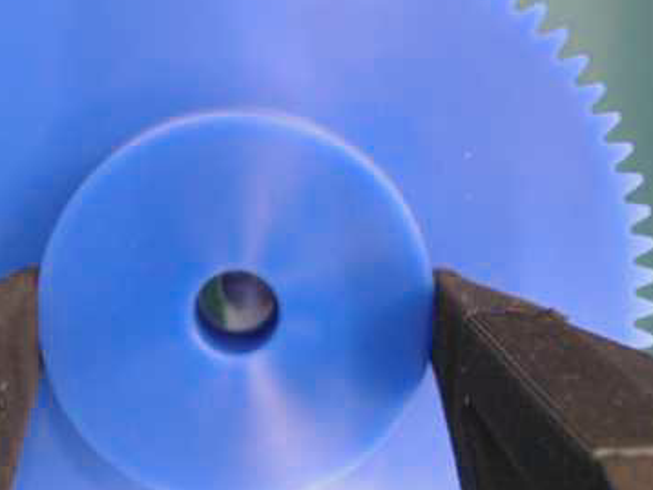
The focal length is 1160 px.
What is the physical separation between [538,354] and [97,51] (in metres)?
0.07

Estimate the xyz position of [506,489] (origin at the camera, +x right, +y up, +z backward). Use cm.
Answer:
(2.0, -2.7, -13.1)

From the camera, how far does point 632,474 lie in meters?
0.10

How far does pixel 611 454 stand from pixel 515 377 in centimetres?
2.3

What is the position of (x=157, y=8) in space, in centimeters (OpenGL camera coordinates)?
(-2.2, 3.1, -15.2)

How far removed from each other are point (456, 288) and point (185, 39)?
0.05 metres

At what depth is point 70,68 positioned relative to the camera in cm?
15.3

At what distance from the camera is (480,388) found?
0.432 ft

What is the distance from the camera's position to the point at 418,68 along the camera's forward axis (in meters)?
0.15

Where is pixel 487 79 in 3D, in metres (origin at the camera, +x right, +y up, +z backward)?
(0.021, 0.022, -0.156)

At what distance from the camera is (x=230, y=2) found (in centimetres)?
15.3

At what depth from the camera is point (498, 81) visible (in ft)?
0.51

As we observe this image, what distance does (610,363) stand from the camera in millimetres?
120

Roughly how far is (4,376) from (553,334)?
0.07m

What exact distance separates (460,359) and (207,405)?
3.4cm

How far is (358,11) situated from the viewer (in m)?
0.15

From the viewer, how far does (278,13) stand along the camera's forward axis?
0.15 m
